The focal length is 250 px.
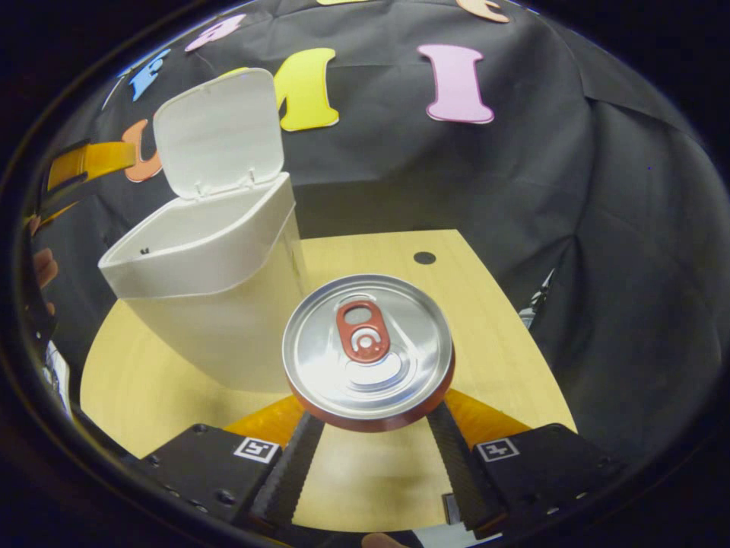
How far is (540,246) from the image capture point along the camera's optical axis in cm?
59.0

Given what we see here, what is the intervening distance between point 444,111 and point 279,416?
0.64 meters

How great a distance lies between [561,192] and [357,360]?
0.73m

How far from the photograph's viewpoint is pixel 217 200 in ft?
0.90

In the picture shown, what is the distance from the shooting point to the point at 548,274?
2.163ft

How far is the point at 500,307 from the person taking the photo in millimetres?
409

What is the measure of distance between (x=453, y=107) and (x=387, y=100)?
154 mm

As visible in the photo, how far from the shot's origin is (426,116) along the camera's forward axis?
0.44m

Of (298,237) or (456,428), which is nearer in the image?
(456,428)

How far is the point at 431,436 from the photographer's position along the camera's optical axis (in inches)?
9.30

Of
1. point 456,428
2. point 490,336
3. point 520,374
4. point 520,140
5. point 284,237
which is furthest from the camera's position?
point 520,140

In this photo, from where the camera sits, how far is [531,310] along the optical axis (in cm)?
84.3

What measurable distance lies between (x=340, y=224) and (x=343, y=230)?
0.02m

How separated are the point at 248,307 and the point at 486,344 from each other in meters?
0.35

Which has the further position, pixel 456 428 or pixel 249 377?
pixel 249 377

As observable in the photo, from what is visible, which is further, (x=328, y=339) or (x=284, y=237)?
(x=284, y=237)

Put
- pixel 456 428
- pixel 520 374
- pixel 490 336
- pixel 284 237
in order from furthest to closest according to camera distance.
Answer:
pixel 490 336, pixel 520 374, pixel 284 237, pixel 456 428

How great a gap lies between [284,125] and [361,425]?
2.146 ft

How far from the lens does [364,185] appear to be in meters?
0.57

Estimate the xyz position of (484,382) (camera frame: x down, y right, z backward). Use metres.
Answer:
(0.180, 0.174, -0.291)

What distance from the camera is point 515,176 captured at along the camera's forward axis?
50.4cm

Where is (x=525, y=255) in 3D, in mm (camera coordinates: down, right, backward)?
(-70, 491, -625)

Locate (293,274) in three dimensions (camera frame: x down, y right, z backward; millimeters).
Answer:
(0, -84, -275)
